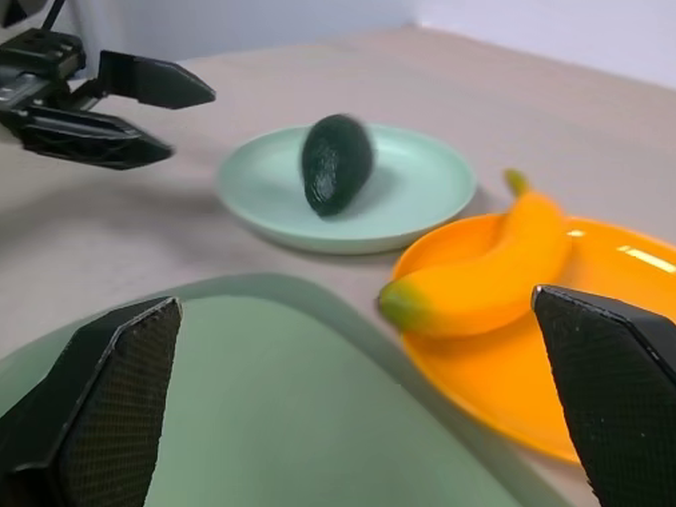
[request] Depth reading at the point at column 10, row 52?
[reply] 26.4 centimetres
[request] What's the additional depth of the point at column 58, row 223 compared with the point at column 62, row 303?
[reply] 7.0 centimetres
[request] How much farther from the camera is the point at column 291, row 256 than the point at column 119, row 382?
[reply] 26.7 centimetres
[request] 20 centimetres — is the point at column 356, row 226 closer than that to the camera?
[reply] no
[request] i need the depth for the point at column 350, row 287
[reply] 31.1 centimetres
